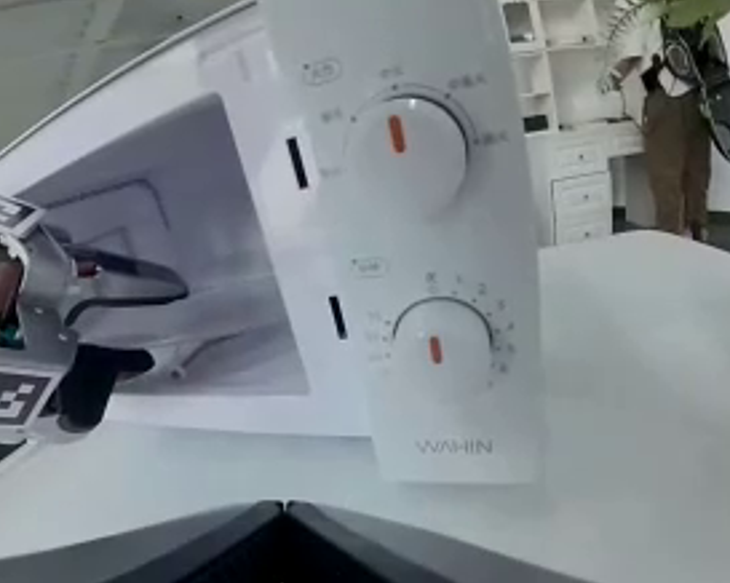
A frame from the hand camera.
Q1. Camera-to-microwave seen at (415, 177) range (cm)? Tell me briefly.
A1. 12.7 centimetres.

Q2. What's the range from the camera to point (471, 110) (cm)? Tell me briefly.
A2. About 12.6 centimetres from the camera.

